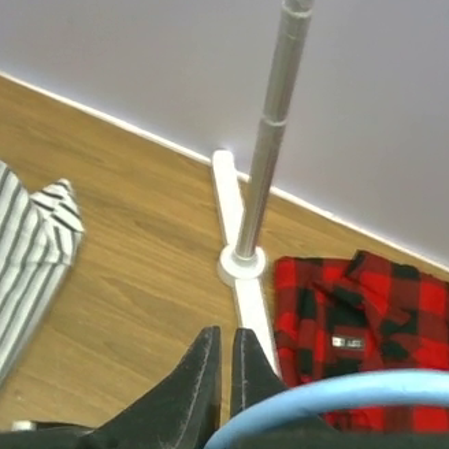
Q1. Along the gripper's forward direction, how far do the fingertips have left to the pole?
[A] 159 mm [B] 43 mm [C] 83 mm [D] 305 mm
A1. [D] 305 mm

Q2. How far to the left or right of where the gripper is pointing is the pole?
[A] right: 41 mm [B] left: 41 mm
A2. [A] right: 41 mm

